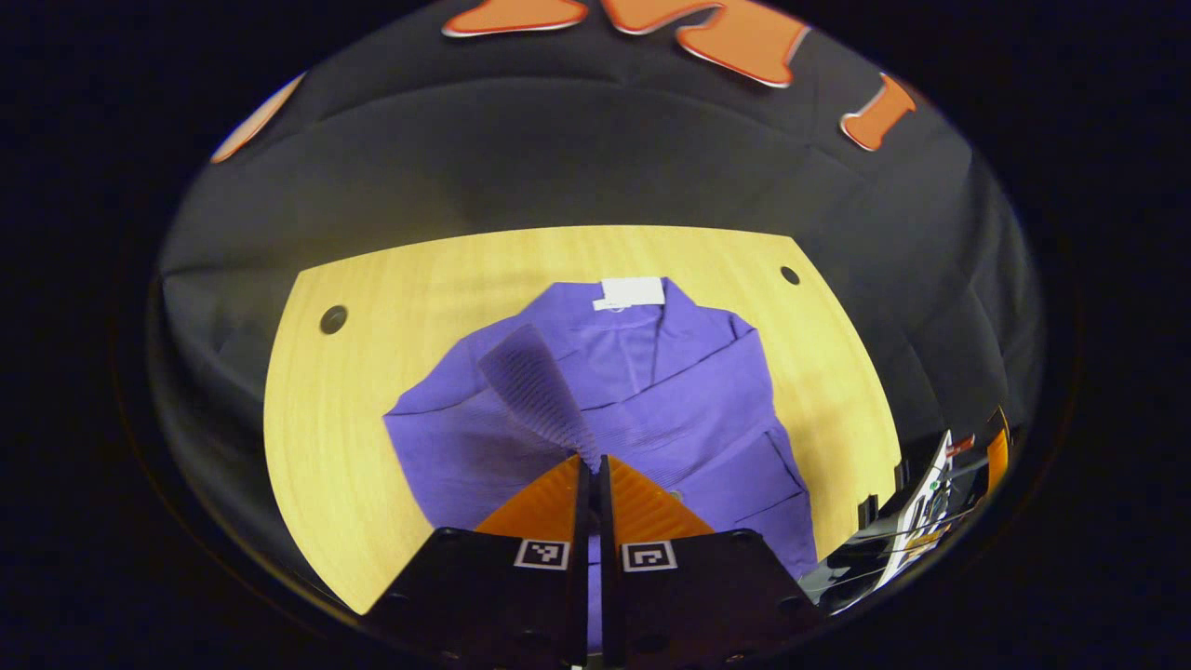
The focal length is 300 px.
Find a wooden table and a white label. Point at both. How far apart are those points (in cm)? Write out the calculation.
Wooden table: pixel (371, 307), depth ≈ 35.7 cm
White label: pixel (630, 291), depth ≈ 41.8 cm
Gap across the image ≈ 39.0 cm
Depth gap = 41.8 - 35.7 = 6.1 cm
Distance = sqrt(gap across the image^2 + depth gap^2) = sqrt(39.0^2 + 6.1^2) = 39.5 cm
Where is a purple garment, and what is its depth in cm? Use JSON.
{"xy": [652, 401], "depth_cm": 33.8}
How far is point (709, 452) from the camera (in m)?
0.309
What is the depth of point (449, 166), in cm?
28.0
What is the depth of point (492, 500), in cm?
24.5
